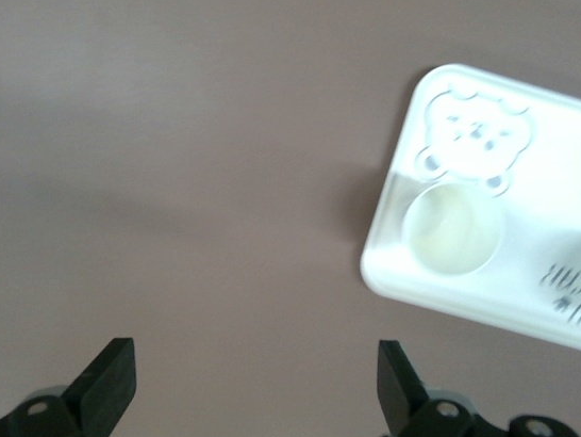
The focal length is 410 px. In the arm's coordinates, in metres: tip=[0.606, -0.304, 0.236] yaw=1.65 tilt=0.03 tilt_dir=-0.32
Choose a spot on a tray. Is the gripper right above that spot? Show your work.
Tray: pixel (545, 170)
Spot straight below the gripper: (274, 241)
Offset right in the picture ≈ 0.255 m
Offset up in the picture ≈ 0.064 m
Picture right, in the arm's axes = (cos(yaw), sin(yaw)) = (cos(1.65), sin(1.65)) = (-0.079, 0.997)
Picture up, in the arm's axes = (-sin(yaw), cos(yaw)) = (-0.997, -0.079)
Move = offset right · picture right + offset up · picture up = 0.255 · (-0.079, 0.997) + 0.064 · (-0.997, -0.079) = (-0.084, 0.249) m
New position = tip + move = (0.606, -0.304) + (-0.084, 0.249) = (0.522, -0.055) m
Distance to move = √((-0.084)² + 0.249²) = 0.263 m
Lined up (within 0.02 m)? 0.263 ≥ 0.02, so no
